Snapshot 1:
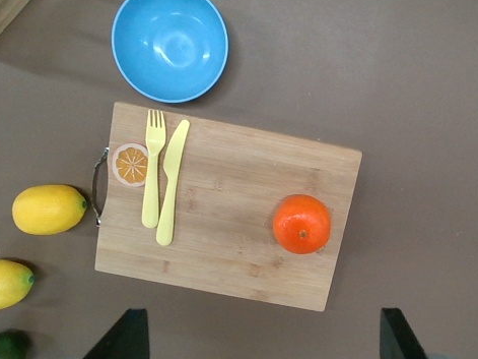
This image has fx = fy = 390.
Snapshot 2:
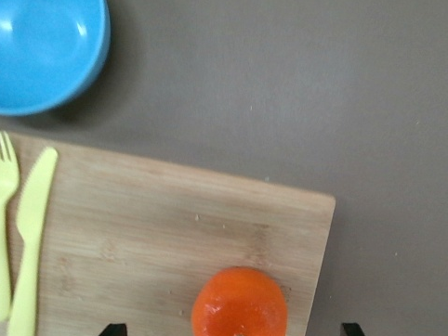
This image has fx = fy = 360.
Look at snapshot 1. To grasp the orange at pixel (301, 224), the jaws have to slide right.
